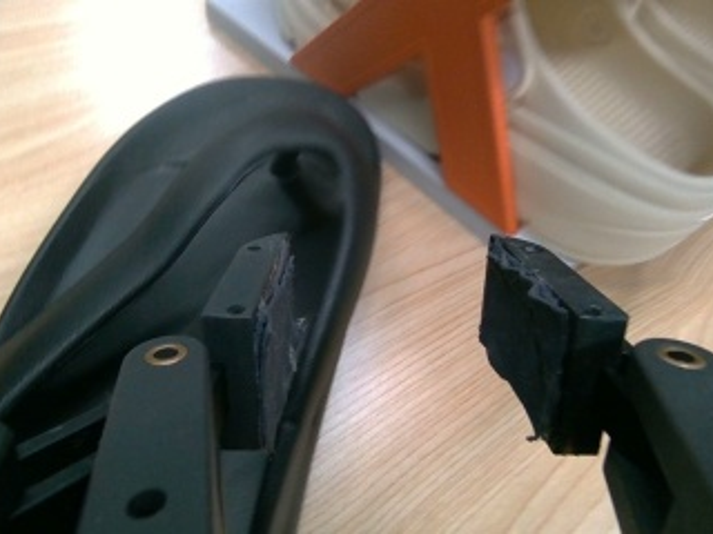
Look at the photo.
How much distance lies between the orange strut near (457, 99) and the spot at (680, 388), point to point? Answer: 6.1 in
Say which is nearer to the lens: the spot at (680, 388) or the orange strut near (457, 99). Answer: the spot at (680, 388)
Estimate how far from the lens the spot at (453, 78) is. Answer: 7.5 in
distance from camera to the spot at (705, 481)? Answer: 2.0 in
